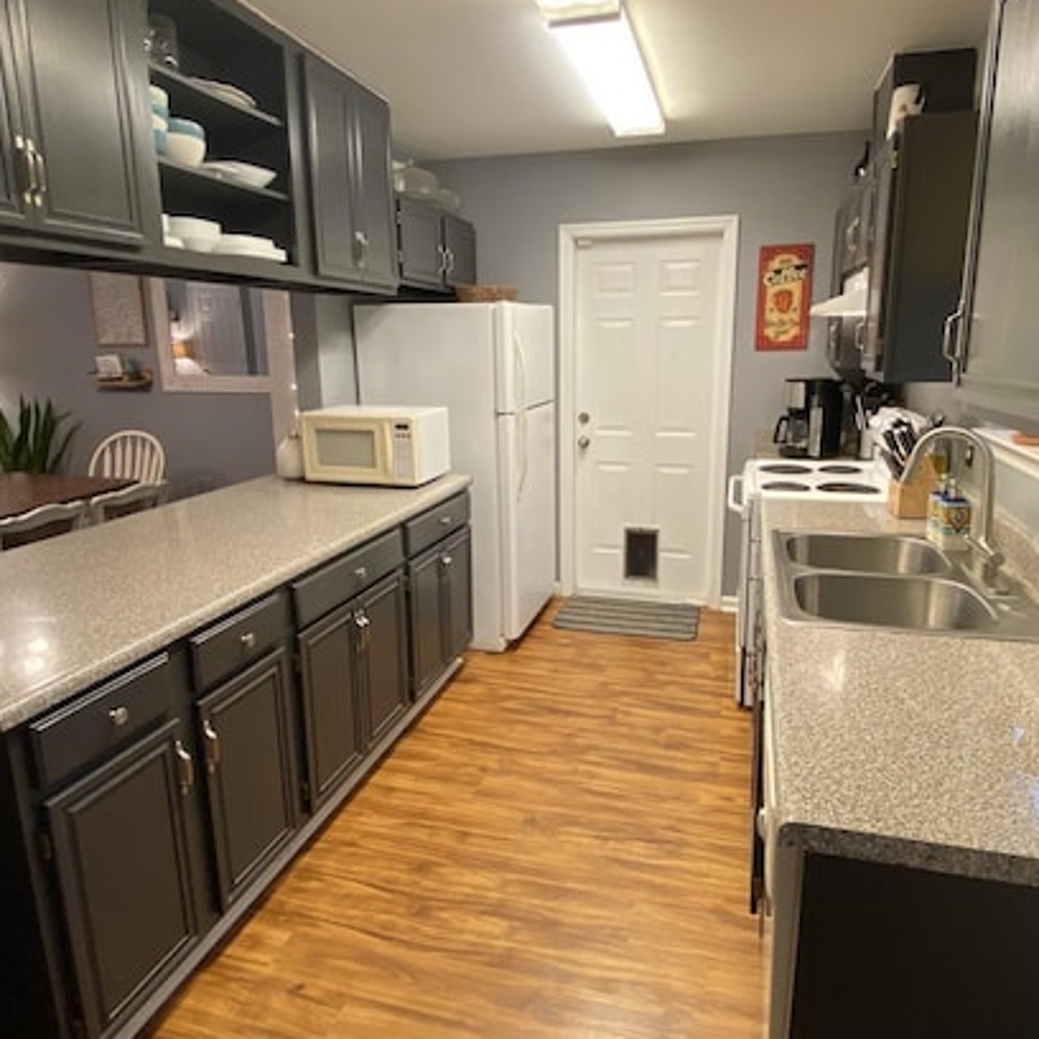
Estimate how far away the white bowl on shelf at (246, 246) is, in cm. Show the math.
Opposite edges: (213, 247), (287, 257)
True size ≈ 22.1 cm
Apparent size = √((287 - 213)² + (257 - 247)²) = 75 px
Focal length ≈ 730 px
Depth = focal length · true size / apparent size = 730 · 22.1 / 75 = 215.1 cm
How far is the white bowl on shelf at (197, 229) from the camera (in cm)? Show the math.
Opposite edges: (164, 225), (222, 234)
True size ≈ 15.8 cm
Apparent size = √((222 - 164)² + (234 - 225)²) = 59 px
Depth = focal length · true size / apparent size = 730 · 15.8 / 59 = 195.5 cm
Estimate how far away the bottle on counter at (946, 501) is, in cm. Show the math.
Opposite edges: (943, 453), (936, 545)
True size ≈ 25.0 cm
Apparent size = √((943 - 936)² + (545 - 453)²) = 92 px
Depth = focal length · true size / apparent size = 730 · 25.0 / 92 = 198.4 cm
